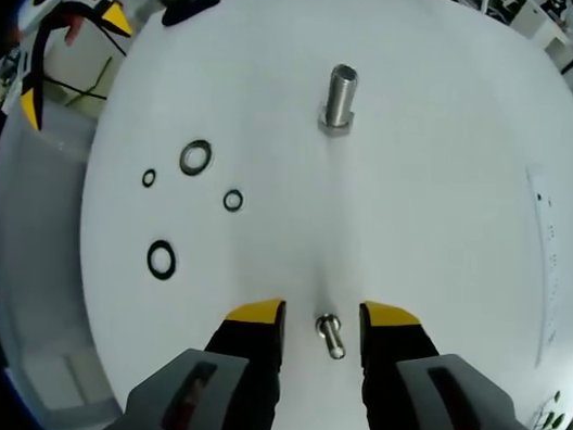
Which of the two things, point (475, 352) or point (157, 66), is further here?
point (157, 66)

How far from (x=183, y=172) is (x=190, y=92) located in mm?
96

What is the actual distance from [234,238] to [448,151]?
214mm

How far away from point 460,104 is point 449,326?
9.50 inches

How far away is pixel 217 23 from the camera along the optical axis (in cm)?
23.9

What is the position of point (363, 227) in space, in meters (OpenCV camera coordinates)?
(0.060, 0.010, 0.174)

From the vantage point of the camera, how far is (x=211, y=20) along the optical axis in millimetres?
244

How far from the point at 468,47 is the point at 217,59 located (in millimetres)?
387

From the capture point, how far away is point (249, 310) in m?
0.097

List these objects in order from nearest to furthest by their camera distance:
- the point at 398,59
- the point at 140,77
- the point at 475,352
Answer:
1. the point at 475,352
2. the point at 398,59
3. the point at 140,77

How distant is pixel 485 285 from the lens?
152 millimetres

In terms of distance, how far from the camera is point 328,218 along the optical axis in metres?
0.177

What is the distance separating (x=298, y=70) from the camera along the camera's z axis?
20.7cm

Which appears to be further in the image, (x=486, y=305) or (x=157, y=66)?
(x=157, y=66)

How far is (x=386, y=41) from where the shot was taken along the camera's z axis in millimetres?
212

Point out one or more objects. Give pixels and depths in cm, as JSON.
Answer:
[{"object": "small bolt", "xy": [330, 334], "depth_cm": 15.3}]

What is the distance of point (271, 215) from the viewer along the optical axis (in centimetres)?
18.1

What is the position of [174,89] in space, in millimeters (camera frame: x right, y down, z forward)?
(-135, -141, 217)
